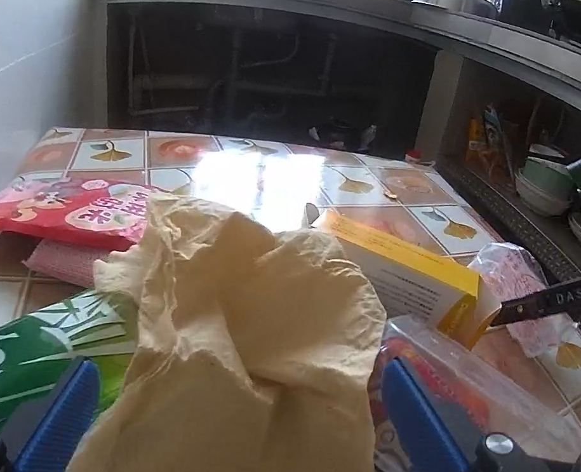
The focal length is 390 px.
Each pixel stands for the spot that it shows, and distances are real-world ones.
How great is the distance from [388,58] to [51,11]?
1.22 meters

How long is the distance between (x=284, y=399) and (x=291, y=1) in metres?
1.12

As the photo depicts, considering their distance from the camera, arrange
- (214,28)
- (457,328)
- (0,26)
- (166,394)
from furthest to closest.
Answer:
(214,28)
(0,26)
(457,328)
(166,394)

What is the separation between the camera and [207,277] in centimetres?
16.1

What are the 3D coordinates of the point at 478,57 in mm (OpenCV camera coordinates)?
(511, -472, 874)

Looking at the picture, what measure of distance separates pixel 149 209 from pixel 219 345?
7.7cm

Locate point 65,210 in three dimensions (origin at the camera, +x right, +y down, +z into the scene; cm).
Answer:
(-17.5, -2.2, 26.9)

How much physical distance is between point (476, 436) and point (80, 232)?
0.26 metres

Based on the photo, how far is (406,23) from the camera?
107.6cm

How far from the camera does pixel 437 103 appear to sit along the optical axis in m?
1.08

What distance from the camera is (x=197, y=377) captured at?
0.13 m

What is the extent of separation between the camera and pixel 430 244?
0.40 metres

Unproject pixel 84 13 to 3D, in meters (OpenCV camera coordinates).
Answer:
(-0.484, -0.569, 0.755)

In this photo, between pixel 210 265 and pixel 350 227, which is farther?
pixel 350 227

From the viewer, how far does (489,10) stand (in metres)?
0.91

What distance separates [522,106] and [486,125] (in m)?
0.21

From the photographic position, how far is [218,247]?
0.542ft

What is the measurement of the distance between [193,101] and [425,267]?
143.2 centimetres

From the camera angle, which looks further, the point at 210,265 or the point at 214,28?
the point at 214,28

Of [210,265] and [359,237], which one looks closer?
[210,265]

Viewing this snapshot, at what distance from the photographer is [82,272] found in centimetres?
23.6

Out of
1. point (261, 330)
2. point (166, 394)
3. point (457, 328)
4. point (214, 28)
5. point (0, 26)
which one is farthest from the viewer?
point (214, 28)

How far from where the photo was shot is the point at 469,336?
22.8 centimetres
